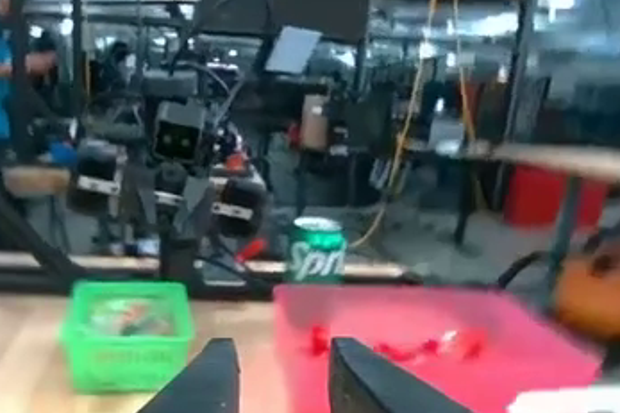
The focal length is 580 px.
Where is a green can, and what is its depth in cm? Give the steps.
Location: (318, 245)
Opposite edges: (312, 282), (320, 218)
Span in the image = √((320 − 312)² + (282 − 218)²) = 64 px
Real span ≈ 7.2 cm
Distance = focal length × real span / span in the image = 580 × 7.2 / 64 = 65.2 cm
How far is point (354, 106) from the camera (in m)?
4.02
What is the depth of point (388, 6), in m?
3.99
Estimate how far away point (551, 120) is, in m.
4.29
